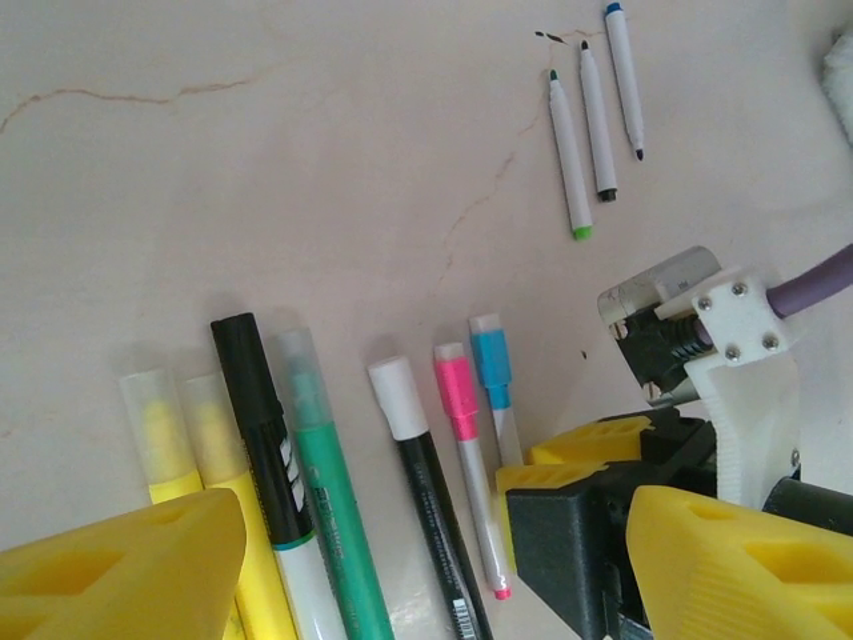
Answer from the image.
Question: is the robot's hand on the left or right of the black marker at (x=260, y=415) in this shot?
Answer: right

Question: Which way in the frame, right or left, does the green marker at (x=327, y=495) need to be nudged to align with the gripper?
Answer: right

